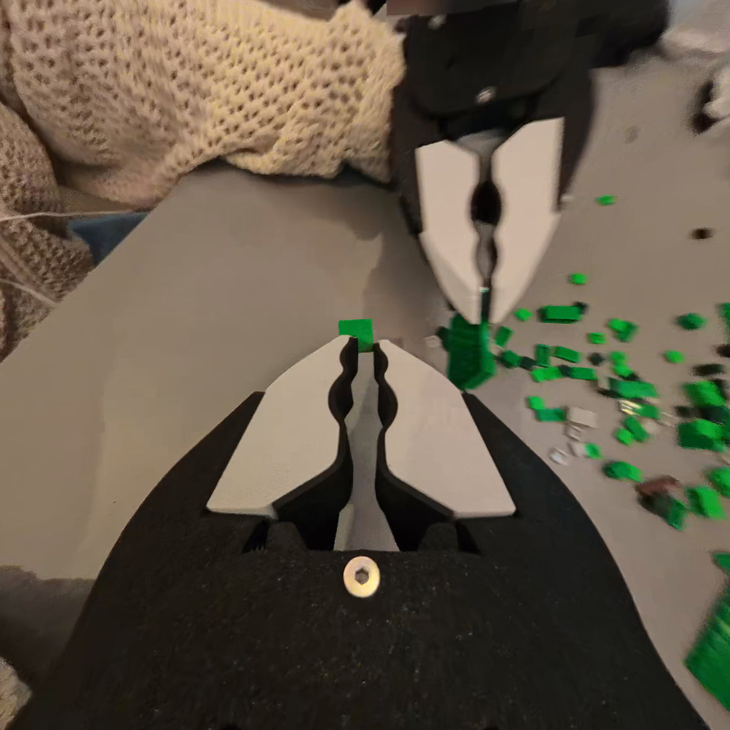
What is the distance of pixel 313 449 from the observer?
0.249ft

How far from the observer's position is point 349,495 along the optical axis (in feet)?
0.251

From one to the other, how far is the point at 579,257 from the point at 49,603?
0.402 meters

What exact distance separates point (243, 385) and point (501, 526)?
176 millimetres

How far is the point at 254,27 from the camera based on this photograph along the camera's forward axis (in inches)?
7.96

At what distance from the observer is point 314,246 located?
0.235 meters

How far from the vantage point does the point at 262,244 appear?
234 mm

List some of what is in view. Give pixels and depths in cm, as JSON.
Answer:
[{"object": "knit sleeve", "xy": [197, 99], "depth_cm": 22.3}, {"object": "plate", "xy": [470, 355], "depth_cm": 15.6}]

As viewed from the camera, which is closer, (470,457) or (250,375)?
(470,457)

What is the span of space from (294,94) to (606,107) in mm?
352

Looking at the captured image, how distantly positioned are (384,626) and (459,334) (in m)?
0.143

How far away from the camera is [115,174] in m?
0.293

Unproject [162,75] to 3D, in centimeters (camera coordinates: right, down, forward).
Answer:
(-14.3, -20.5, 21.7)

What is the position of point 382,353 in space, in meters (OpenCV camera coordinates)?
(0.006, -0.004, 0.114)

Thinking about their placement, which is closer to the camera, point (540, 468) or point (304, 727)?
point (304, 727)

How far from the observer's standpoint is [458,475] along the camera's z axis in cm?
7.0

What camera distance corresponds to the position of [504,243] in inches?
5.76

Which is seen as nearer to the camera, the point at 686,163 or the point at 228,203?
the point at 228,203
